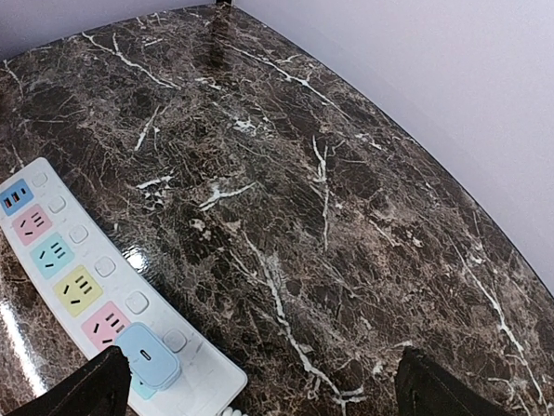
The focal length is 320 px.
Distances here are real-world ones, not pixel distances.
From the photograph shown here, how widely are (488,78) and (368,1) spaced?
0.235 metres

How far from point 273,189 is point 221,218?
2.79 inches

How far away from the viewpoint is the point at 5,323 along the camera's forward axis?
0.198m

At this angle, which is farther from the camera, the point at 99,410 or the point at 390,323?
the point at 390,323

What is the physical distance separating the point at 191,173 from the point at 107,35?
38.2 centimetres

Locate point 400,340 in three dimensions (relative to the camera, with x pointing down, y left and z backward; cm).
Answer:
(13.3, -12.5, -28.8)

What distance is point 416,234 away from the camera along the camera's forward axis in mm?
371

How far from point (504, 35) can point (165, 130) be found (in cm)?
47.9

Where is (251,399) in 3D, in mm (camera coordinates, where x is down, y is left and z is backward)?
(156, 19, -228)

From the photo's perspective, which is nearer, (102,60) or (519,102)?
(519,102)

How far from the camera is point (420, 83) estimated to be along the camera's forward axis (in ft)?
1.506

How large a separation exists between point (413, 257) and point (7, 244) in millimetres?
443

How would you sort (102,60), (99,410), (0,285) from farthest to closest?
1. (102,60)
2. (0,285)
3. (99,410)

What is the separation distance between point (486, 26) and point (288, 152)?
34.5 cm

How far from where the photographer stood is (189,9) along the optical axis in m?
0.589

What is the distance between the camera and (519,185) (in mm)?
400

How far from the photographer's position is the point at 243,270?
11.52 inches

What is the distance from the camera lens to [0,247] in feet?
0.765

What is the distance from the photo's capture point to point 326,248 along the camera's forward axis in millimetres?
328

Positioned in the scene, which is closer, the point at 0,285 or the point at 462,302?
the point at 0,285

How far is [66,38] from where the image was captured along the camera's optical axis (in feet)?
1.475

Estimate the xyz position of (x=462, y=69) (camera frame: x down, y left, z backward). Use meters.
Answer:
(-0.208, -0.282, -0.396)

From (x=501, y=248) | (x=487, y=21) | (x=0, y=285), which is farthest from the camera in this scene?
(x=501, y=248)
